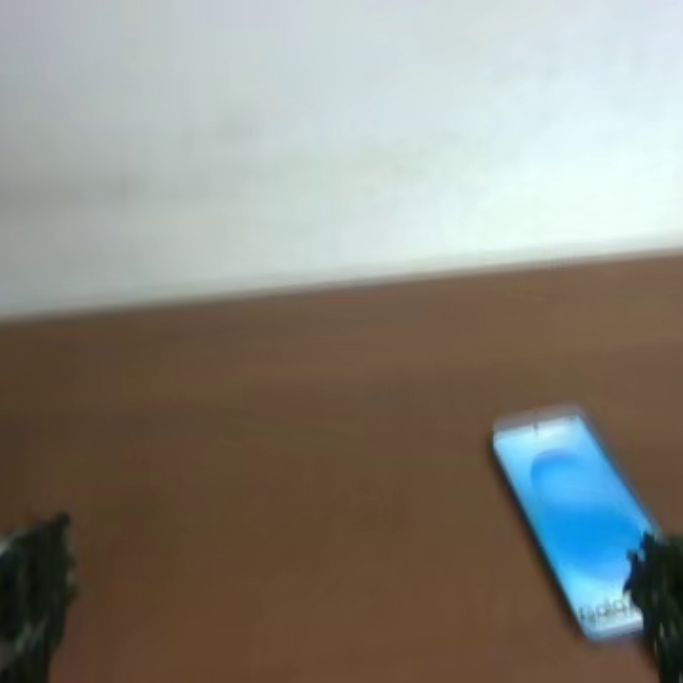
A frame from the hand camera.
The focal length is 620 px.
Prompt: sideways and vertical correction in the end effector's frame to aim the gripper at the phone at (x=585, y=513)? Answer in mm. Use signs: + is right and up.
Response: +147, -210

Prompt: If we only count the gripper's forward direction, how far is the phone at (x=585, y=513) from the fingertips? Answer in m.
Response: 0.248

